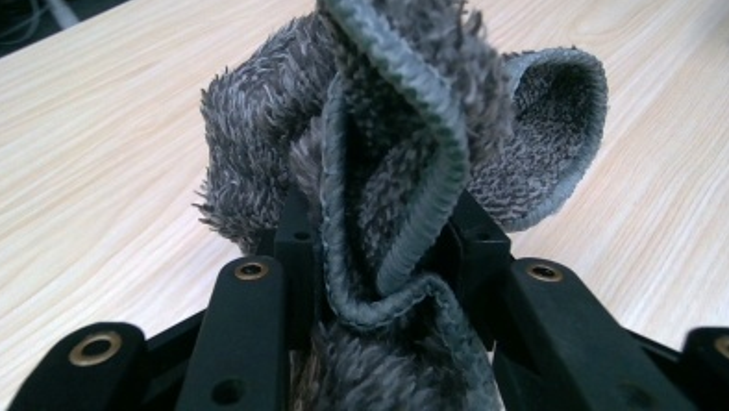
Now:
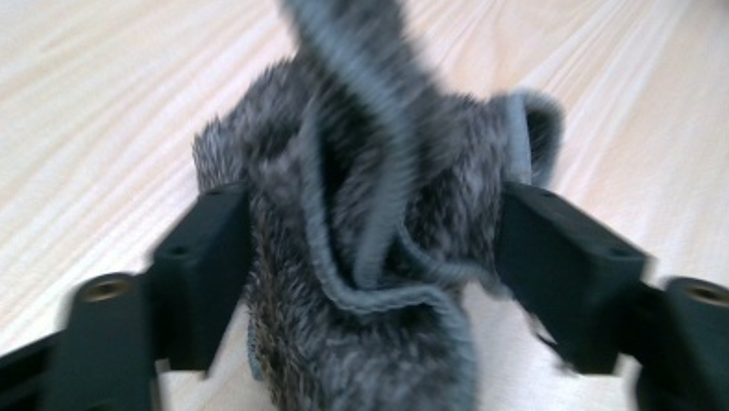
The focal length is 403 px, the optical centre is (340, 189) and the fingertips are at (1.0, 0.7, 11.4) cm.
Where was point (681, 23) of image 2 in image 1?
[691, 57]
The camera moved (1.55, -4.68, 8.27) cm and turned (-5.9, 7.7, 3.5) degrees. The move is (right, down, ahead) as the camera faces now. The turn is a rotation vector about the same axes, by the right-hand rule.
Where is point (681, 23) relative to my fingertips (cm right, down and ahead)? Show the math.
Same point in image 1: (691, 57)
Lens distortion: small
With the camera's turn undone = (691, 57) rotated by (5.9, -7.7, -3.5) degrees = (608, 6)
Shift in x = 608 - 681 = -73 px
Pixels from centre = 608 - 340 = 268 px
Depth = (focal length * move right - pixels from centre * move ahead) / shift = (403 * 1.55 - 268 * 8.27) / (-73) = (624.65 - 2216.36) / (-73) = -1591.71 / (-73) = 21.8 cm
Right of the camera: about 18.6 cm
Down from the camera: about -9.1 cm
From the fingertips = (right, down, depth) - fingertips = (18.6, -9.1, 21.8) - (1.0, 0.7, 11.4) = (17.6, -9.8, 10.4) cm
Between the fingers? no
